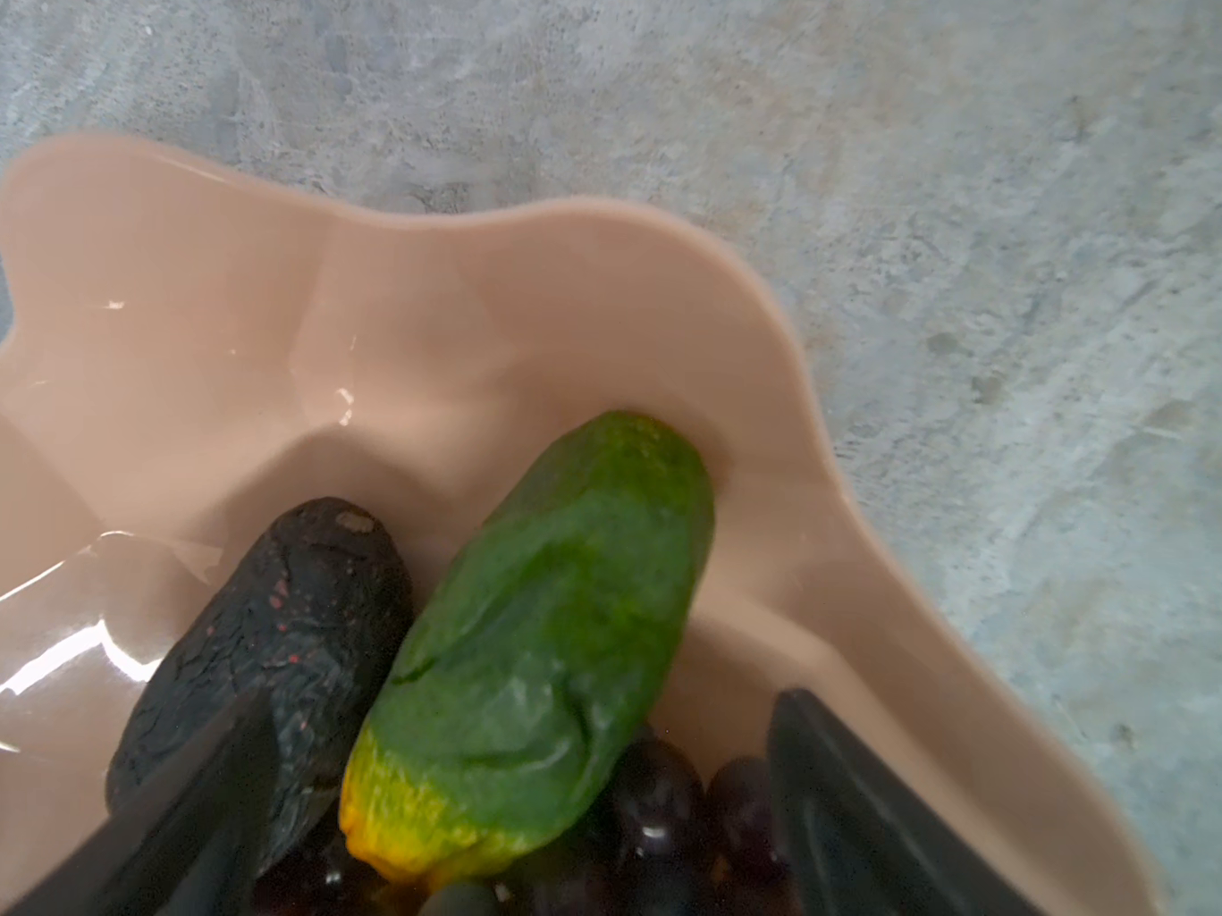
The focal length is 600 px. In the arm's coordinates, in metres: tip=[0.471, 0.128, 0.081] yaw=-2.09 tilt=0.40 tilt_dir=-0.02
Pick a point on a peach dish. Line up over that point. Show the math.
Peach dish: pixel (157, 327)
Going straight down, the gripper lands at: (537, 720)
Gap right in the image: about -0.083 m
Gap up in the image: about 0.057 m
Image right, in the arm's axes = (cos(yaw), sin(yaw)) = (cos(-2.09), sin(-2.09)) = (-0.496, -0.868)
Image up, in the arm's axes = (-sin(yaw), cos(yaw)) = (0.868, -0.496)
Move = gap right * image right + gap up * image up = -0.083 * (-0.496, -0.868) + 0.057 * (0.868, -0.496) = (0.091, 0.044) m
Goal = tip + move = (0.471, 0.128) + (0.091, 0.044) = (0.562, 0.172) m
Distance to move = sqrt(0.091^2 + 0.044^2) = 0.101 m
Lined up before moving (within 0.02 m)? 0.101 >= 0.02, so no
